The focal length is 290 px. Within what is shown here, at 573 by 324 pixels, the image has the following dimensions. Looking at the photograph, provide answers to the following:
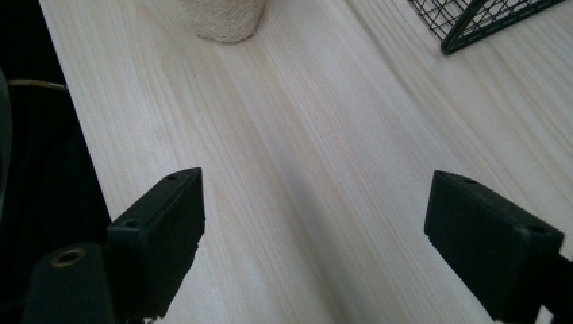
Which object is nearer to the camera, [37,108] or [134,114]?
[134,114]

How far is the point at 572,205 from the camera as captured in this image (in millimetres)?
169

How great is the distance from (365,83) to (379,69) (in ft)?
0.045

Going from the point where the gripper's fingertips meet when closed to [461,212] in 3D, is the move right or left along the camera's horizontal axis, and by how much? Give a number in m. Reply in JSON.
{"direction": "right", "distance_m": 0.041}

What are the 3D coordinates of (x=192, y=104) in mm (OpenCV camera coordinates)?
(-63, -39, 198)

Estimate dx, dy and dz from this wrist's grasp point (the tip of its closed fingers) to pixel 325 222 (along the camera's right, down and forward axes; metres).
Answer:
(0.014, 0.029, 0.062)

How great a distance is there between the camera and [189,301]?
169 millimetres

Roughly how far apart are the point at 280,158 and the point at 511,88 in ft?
0.509

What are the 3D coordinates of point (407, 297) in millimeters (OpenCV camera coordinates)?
(68, 76, 163)

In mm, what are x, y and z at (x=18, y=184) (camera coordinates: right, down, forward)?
(-258, 22, 281)

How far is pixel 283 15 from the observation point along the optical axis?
210 millimetres

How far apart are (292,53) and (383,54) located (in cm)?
6.1

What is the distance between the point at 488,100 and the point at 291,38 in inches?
5.34

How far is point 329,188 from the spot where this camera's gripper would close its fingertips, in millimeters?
70

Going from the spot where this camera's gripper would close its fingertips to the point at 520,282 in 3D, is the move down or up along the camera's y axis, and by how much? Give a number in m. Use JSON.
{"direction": "down", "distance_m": 0.020}

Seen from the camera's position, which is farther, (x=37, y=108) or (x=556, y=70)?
(x=37, y=108)

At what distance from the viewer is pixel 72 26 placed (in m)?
0.220

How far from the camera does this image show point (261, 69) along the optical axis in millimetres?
201

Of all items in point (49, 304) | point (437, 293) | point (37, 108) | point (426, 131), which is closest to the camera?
point (49, 304)

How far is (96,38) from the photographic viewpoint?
21.6cm

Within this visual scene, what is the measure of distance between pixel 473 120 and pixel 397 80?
0.053 m

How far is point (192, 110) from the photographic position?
0.197 meters

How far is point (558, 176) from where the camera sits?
0.173 m

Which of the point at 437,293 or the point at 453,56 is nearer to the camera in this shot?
the point at 437,293

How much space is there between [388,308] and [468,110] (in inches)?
5.15

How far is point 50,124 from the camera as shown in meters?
0.311

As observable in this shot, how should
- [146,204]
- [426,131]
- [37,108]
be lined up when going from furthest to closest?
[37,108], [426,131], [146,204]
